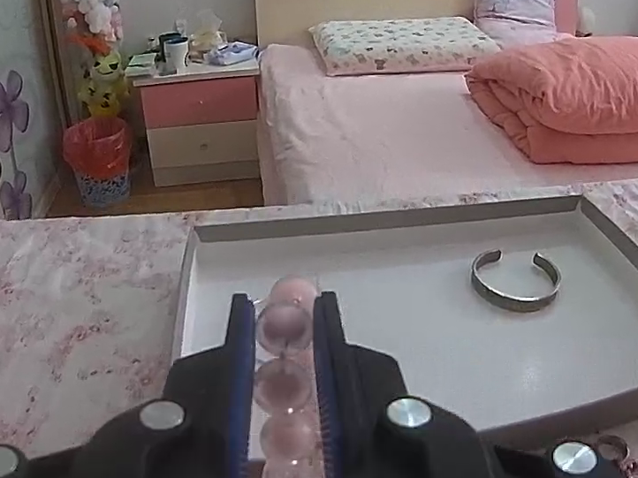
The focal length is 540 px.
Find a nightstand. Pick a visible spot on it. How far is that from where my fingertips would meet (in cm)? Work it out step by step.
Where the fingertips would meet: at (283, 319), depth ≈ 13.1 cm
Nightstand: at (200, 114), depth ≈ 201.4 cm
Forward = object depth - fingertip depth = 201.4 - 13.1 = 188.3 cm
Right of the fingertips ≈ -31.6 cm
Down from the fingertips ≈ -27.3 cm
Distance = √(forward² + right² + down²) = √(188.3² + (-31.6)² + (-27.3)²) = 192.9 cm
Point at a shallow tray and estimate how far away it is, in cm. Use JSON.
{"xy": [618, 349], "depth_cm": 29.3}
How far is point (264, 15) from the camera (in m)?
2.143
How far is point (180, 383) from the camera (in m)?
0.085
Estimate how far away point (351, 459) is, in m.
0.067
